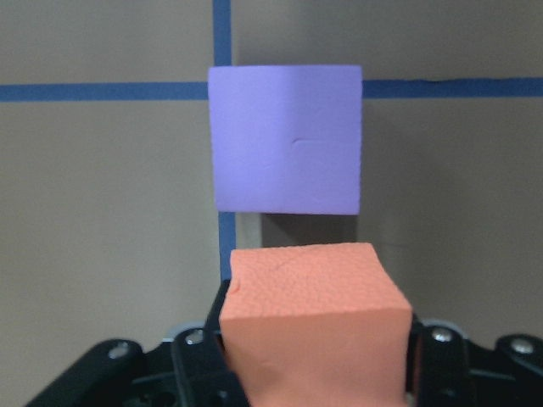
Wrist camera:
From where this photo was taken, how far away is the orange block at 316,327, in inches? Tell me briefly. About 4.5 inches from the camera.
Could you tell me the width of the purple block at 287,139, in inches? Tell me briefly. About 2.4 inches.
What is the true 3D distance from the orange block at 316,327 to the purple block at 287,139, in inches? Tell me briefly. I'd say 3.0 inches.
